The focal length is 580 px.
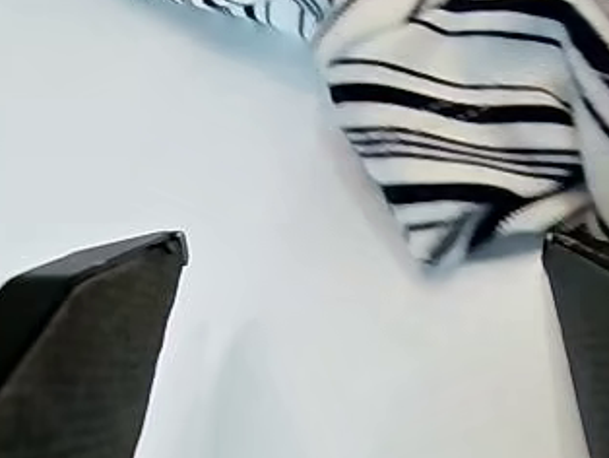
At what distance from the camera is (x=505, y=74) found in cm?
10.0

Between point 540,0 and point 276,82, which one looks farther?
point 276,82

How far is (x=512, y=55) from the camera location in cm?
9.9

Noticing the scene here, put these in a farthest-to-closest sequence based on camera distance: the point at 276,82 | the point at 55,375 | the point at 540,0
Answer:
the point at 276,82, the point at 540,0, the point at 55,375

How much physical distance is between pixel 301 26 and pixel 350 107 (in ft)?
0.11

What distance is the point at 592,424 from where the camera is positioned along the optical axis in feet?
0.24

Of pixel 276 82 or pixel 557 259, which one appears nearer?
pixel 557 259

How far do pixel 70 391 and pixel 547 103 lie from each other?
0.08 meters

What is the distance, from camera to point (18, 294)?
0.07 metres

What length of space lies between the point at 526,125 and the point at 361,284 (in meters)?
0.04

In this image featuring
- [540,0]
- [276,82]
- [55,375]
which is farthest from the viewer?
[276,82]

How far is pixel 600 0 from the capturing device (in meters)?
0.09

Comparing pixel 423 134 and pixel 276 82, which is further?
pixel 276 82

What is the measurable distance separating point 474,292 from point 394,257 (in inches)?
0.71

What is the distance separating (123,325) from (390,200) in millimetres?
49

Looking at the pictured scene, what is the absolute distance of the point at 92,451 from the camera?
2.95 inches

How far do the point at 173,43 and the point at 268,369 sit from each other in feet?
0.33

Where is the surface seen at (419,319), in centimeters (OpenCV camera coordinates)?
(2.2, 1.7, 11.0)

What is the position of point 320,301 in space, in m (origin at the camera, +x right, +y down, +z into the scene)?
(0.003, 0.015, 0.119)

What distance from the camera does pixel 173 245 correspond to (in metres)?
0.10

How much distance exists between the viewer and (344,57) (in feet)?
0.37

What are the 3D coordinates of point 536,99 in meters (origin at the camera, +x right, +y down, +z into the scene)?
(0.040, -0.022, 0.097)

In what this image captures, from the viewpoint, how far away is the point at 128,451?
0.284 feet
